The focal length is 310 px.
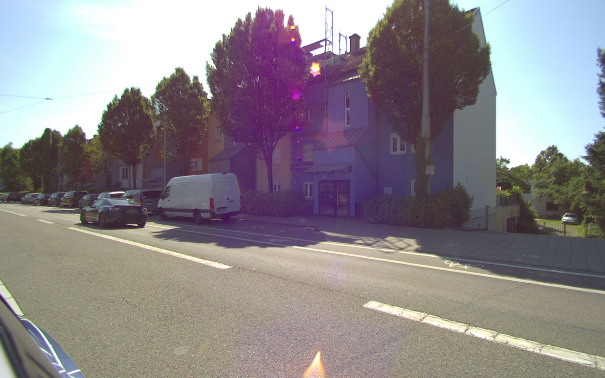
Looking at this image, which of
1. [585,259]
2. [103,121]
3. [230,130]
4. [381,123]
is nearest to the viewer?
[585,259]

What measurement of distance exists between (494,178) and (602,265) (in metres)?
18.3

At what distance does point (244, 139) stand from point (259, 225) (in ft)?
23.4

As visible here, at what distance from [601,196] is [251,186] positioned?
29460mm

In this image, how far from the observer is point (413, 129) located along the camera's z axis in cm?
1748

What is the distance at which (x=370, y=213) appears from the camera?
17934 mm

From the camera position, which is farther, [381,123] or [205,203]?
[381,123]

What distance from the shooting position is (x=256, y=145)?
2169 centimetres

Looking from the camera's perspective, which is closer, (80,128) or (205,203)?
(205,203)

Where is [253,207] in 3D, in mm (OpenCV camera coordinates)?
(-2786, 1180, 19880)

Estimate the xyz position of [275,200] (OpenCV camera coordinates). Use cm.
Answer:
(-136, 76, 1881)

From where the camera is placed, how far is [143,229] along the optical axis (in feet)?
44.8

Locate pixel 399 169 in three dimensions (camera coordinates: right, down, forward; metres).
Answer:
(5.83, -1.01, 18.01)

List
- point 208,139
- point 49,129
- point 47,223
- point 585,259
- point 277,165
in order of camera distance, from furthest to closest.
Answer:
1. point 49,129
2. point 208,139
3. point 277,165
4. point 47,223
5. point 585,259

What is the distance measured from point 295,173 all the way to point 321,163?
5.08 meters

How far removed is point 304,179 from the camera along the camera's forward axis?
74.6ft

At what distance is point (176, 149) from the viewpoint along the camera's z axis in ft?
91.1

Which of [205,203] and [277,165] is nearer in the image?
[205,203]

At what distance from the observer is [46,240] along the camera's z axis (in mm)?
9785

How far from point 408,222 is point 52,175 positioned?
61.4 meters

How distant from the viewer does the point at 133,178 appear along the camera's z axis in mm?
35422

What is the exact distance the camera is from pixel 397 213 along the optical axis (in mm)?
13963

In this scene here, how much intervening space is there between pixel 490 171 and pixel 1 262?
2555 cm
